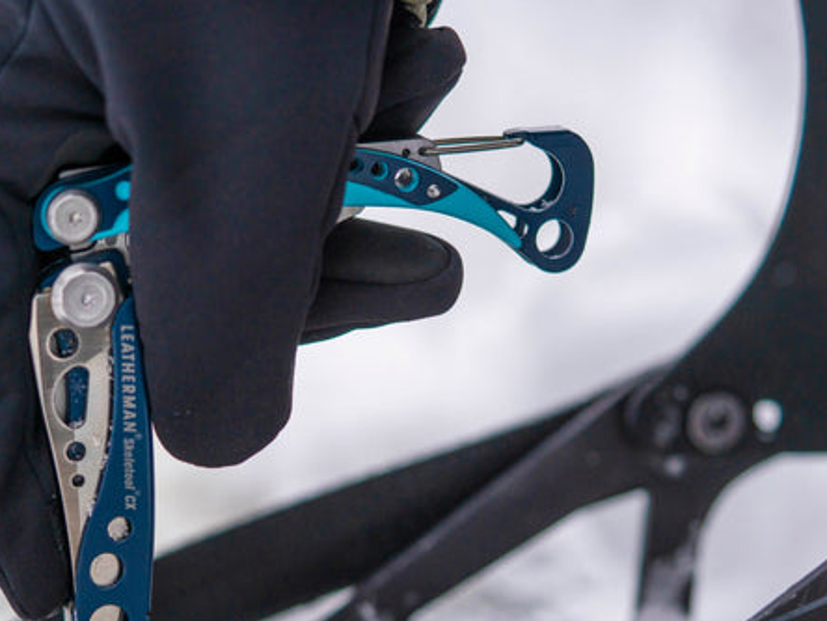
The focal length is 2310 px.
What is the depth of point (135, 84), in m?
0.378
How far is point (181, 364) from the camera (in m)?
0.398
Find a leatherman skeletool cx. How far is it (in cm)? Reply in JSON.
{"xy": [120, 398], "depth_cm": 40.6}
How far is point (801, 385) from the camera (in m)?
0.570
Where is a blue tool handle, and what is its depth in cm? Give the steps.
Location: (414, 191)
Edge pixels: (40, 202), (587, 196)
Apparent span = √((587 - 40)² + (202 - 196)²) = 547 px
Actual span ≈ 10.3 cm
Depth = focal length · actual span / apparent span = 2310 · 10.3 / 547 = 43.5 cm
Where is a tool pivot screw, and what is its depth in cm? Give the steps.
Location: (84, 295)
Edge pixels: (51, 291), (116, 299)
Apparent span = √((116 - 51)² + (299 - 291)²) = 65 px
Actual span ≈ 1.1 cm
Depth = focal length · actual span / apparent span = 2310 · 1.1 / 65 = 39.1 cm
